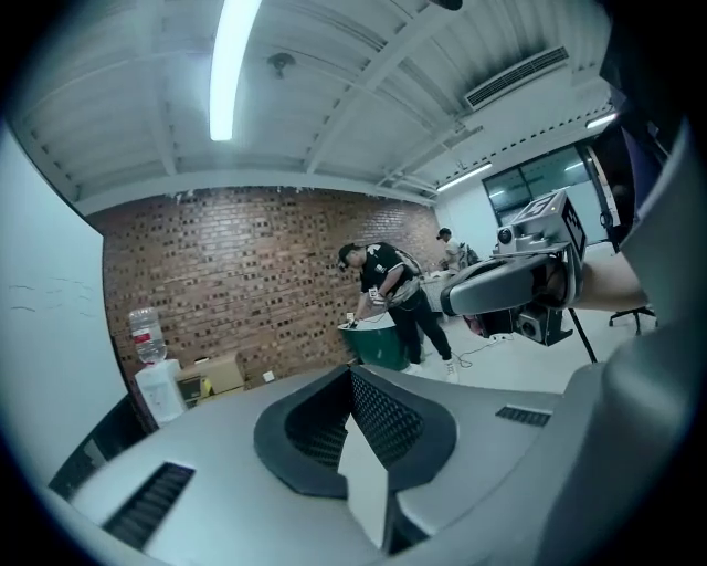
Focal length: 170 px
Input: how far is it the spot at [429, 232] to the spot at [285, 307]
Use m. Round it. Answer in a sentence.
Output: The vector from the spot at [429, 232] to the spot at [285, 307] has a length of 3.5 meters.
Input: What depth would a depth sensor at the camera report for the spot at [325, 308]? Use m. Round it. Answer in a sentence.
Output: Seen from the camera, the spot at [325, 308] lies at a depth of 2.0 meters.
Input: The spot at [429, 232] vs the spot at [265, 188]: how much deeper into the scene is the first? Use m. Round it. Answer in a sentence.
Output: The extra depth of the spot at [429, 232] over the spot at [265, 188] is 1.9 meters.
